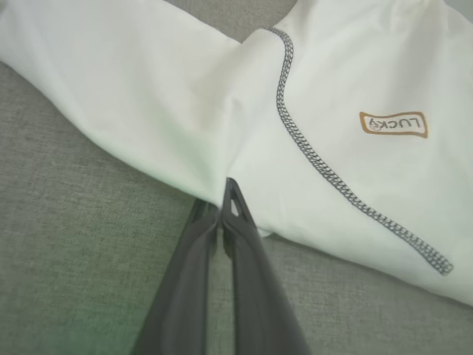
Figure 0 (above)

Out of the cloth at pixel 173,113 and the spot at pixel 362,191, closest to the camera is the cloth at pixel 173,113.
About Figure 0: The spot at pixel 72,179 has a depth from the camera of 10cm.
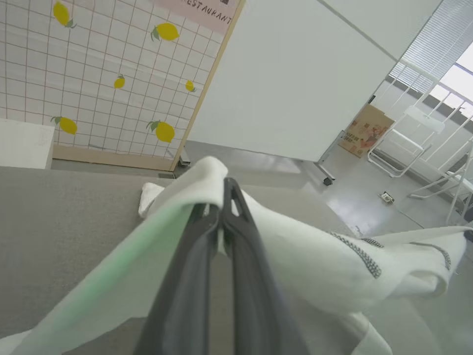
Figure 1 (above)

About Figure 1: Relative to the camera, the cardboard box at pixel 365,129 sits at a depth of 288cm.
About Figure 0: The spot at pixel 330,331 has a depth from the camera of 11cm.
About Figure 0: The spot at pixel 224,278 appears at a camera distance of 11cm.
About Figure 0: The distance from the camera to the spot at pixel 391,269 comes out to 12cm.
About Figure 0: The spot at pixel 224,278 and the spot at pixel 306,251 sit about 4cm from each other.
